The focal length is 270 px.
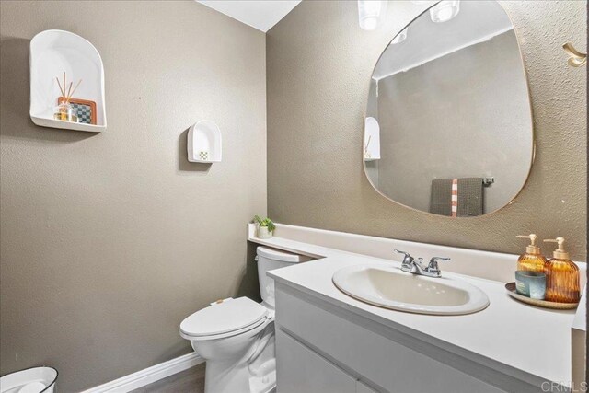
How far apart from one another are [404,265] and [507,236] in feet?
1.23

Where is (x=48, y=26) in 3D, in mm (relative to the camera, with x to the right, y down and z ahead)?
(-1256, -869, 1358)

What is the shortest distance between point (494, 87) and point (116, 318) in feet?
7.12

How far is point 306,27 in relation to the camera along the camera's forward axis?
181 cm

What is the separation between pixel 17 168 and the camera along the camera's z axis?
1.28 m

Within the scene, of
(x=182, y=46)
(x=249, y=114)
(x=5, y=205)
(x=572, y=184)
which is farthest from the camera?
(x=249, y=114)

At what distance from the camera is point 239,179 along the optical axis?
2.03 meters

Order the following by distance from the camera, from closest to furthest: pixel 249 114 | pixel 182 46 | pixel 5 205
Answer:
pixel 5 205
pixel 182 46
pixel 249 114

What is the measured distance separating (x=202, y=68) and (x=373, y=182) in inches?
55.6

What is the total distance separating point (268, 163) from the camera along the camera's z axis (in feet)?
7.14

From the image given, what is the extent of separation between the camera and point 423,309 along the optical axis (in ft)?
2.38

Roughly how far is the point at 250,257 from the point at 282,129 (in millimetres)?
1022

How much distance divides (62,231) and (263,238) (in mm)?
1152

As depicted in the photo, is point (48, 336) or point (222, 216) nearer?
point (48, 336)

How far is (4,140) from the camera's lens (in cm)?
125

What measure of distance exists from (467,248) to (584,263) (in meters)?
0.32

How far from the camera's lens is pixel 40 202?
134 centimetres

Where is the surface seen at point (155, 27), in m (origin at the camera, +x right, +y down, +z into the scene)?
(-0.88, -1.07, 1.68)

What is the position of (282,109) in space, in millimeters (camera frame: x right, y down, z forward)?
(-87, -656, 2020)

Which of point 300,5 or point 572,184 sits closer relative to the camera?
point 572,184

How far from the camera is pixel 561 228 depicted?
870mm

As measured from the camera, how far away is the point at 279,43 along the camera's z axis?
205cm

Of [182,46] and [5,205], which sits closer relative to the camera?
[5,205]
